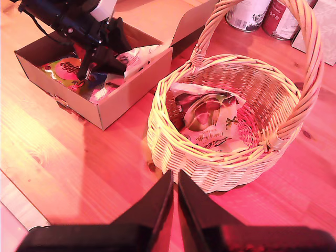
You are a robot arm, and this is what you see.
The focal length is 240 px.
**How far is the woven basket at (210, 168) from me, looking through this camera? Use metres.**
0.282 metres.

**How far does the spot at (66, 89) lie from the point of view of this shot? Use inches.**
The spot at (66, 89) sits about 14.9 inches away.

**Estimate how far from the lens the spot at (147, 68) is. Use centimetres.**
It's about 41.7 centimetres away.

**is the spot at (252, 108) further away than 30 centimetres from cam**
yes

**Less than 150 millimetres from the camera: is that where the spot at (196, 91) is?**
no

